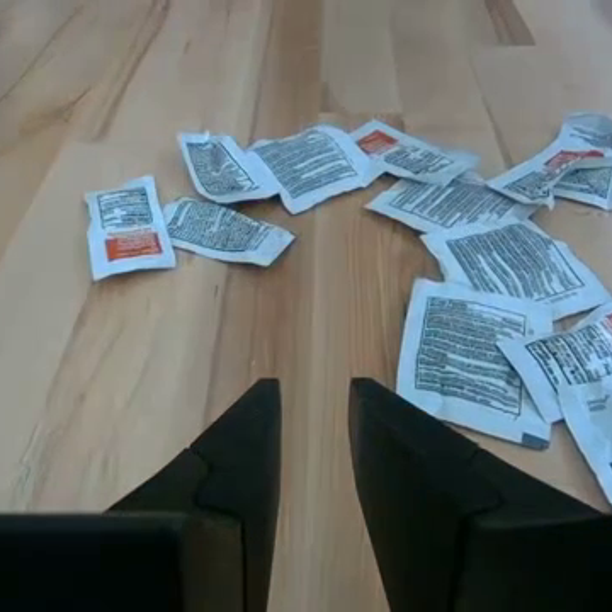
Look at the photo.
Q: Which vertical edge of the picture, right or left, is nearest to the white packet at pixel [458, 381]?
A: right
Q: To push the white packet at pixel [458, 381] off the farther of the photo's left and right edges, which side of it do I poke, left or right?
A: right
